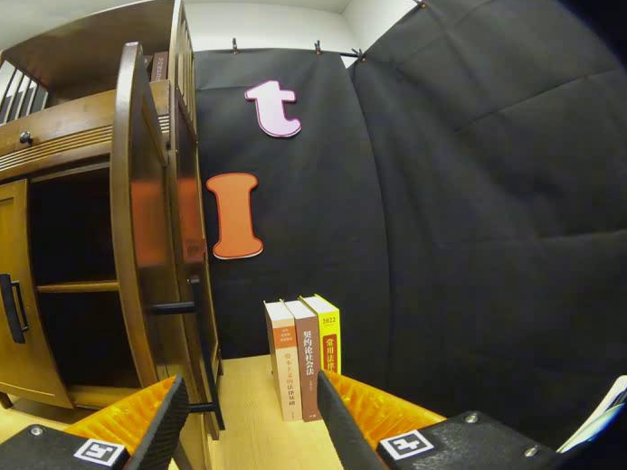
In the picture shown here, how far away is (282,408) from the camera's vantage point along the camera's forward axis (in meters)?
0.514

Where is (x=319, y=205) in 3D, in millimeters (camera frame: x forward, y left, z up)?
(1073, -26, 123)

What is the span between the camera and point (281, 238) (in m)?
1.028

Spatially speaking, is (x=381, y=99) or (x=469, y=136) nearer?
(x=469, y=136)

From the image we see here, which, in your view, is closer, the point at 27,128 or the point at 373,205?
the point at 27,128

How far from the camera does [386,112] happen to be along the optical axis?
41.83 inches

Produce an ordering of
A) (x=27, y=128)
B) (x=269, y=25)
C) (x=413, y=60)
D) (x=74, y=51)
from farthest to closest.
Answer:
(x=269, y=25)
(x=413, y=60)
(x=74, y=51)
(x=27, y=128)

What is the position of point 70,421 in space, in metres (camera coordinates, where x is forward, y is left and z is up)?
(0.351, 0.525, -0.507)

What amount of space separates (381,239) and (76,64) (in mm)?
1374

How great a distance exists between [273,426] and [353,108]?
4.253ft

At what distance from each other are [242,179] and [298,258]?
1.238 ft

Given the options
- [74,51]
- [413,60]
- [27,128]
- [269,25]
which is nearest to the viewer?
[27,128]

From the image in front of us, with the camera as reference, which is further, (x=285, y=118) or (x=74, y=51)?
(x=285, y=118)

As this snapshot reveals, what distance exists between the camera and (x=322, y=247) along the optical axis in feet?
3.489

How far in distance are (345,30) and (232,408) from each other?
1969 millimetres

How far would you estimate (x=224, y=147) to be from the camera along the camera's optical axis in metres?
0.992

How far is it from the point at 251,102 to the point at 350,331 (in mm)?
1093

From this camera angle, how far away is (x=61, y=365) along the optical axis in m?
0.362

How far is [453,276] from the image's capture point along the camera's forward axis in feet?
2.891

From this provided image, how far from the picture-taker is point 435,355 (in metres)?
0.919

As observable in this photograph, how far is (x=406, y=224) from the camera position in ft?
3.453

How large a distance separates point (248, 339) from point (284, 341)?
537 mm

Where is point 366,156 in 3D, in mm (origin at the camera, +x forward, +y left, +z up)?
(1139, -229, 357)
